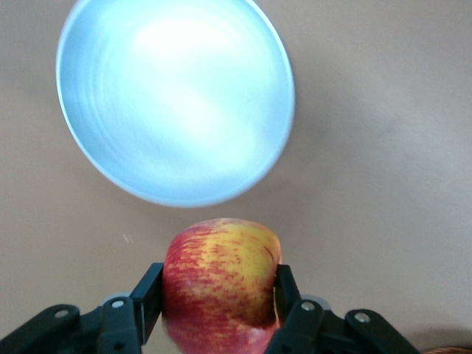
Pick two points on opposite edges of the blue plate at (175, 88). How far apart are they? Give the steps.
Actual size: about 19.8 cm
Edges: (60, 103), (293, 103)
Size in the image = 293 - 60 = 233 px
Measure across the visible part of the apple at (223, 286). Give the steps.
Actual size: about 5.2 cm
Edges: (163, 286), (273, 286)
Size in the image = 273 - 163 = 110 px
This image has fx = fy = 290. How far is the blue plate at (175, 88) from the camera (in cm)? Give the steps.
Depth = focal length * actual size / size in the image = 290 * 19.8 / 233 = 24.6 cm
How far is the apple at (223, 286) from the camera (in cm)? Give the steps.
Depth = focal length * actual size / size in the image = 290 * 5.2 / 110 = 13.7 cm
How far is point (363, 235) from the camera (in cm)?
33.7
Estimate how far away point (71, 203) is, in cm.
31.8
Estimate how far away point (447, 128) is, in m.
0.277
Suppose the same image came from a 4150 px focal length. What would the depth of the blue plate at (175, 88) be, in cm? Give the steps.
Depth = focal length * actual size / size in the image = 4150 * 19.8 / 233 = 352.7 cm
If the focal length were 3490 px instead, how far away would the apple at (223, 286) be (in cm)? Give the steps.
Depth = focal length * actual size / size in the image = 3490 * 5.2 / 110 = 165.0 cm
